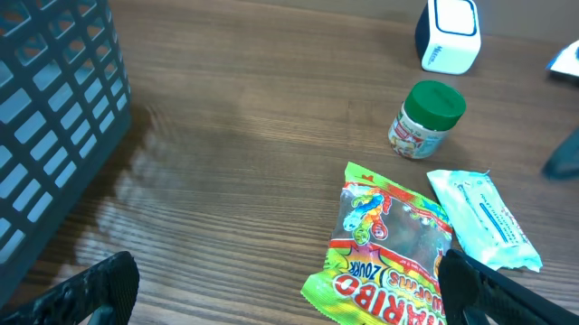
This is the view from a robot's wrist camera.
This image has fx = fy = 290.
Measured sideways from the fingers, the position of the grey basket at (65,89) is 19.4 centimeters left.
In the photo, the jar at (432,108) is found to the right of the gripper.
The approach depth from the fingertips to the grey basket at (65,89) is about 18.2 centimeters.
